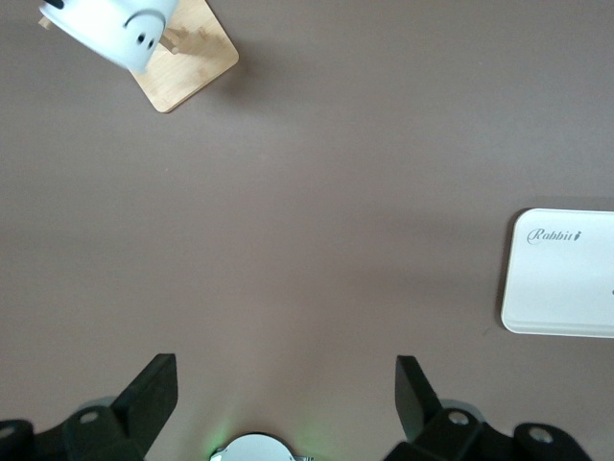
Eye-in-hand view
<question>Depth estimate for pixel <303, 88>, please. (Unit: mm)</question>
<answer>592 millimetres</answer>
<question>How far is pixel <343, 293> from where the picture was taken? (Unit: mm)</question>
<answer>655 millimetres</answer>
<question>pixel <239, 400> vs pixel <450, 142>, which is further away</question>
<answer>pixel <239, 400></answer>
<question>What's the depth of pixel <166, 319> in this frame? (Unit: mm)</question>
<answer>678 millimetres</answer>
